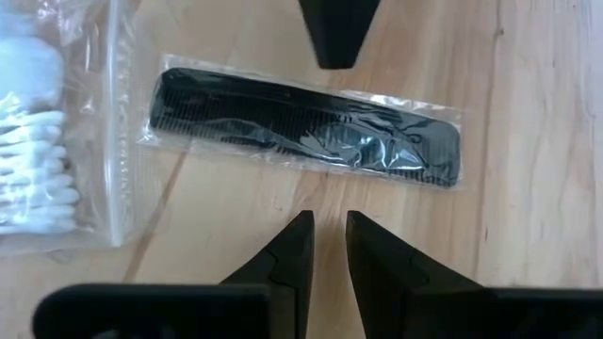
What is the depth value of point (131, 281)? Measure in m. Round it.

0.10 m

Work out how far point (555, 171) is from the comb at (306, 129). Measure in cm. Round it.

11 cm

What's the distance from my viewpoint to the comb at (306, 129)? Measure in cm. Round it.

12 cm

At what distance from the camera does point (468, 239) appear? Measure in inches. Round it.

5 in

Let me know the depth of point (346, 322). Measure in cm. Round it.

10 cm

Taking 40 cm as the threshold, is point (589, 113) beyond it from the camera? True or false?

false

